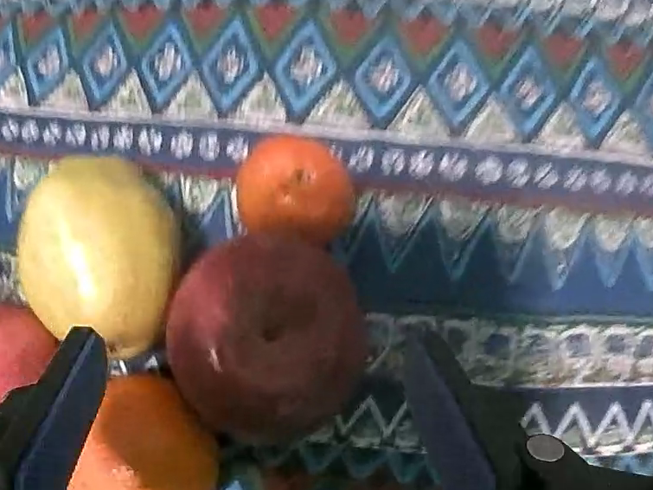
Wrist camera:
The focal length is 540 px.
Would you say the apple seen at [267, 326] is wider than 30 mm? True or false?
true
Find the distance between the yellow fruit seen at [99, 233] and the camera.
approx. 180 mm
